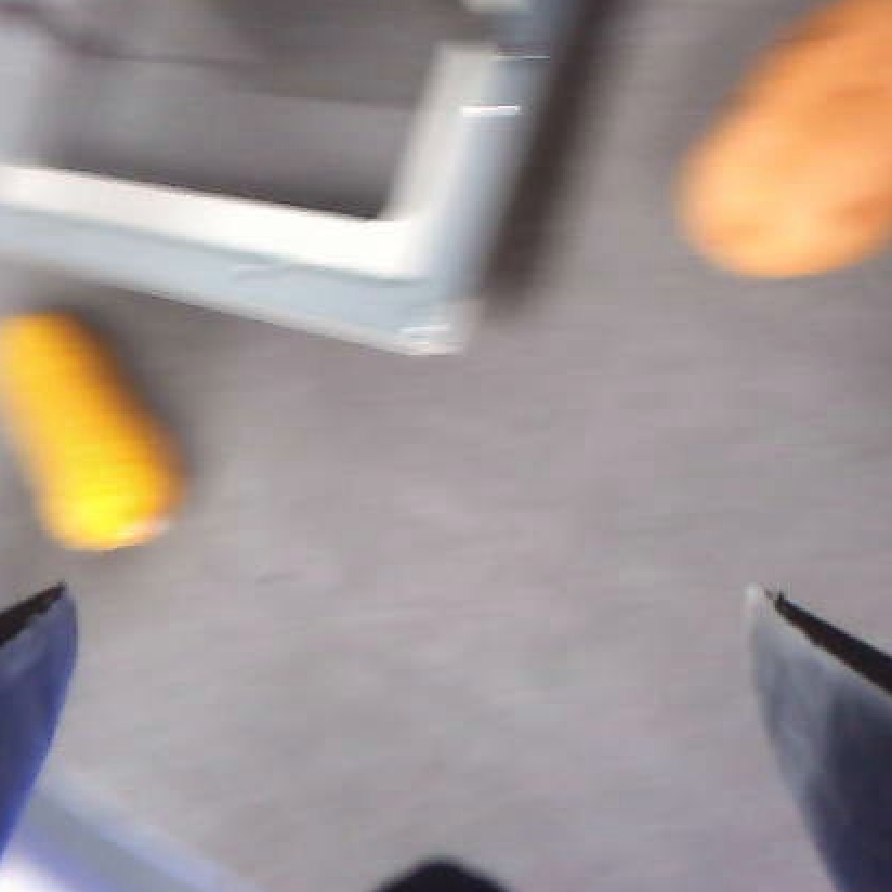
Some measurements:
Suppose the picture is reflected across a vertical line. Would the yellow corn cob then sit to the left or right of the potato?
Right
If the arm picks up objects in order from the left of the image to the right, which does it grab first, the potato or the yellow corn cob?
The yellow corn cob
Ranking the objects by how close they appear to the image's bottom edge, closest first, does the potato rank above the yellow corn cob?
No
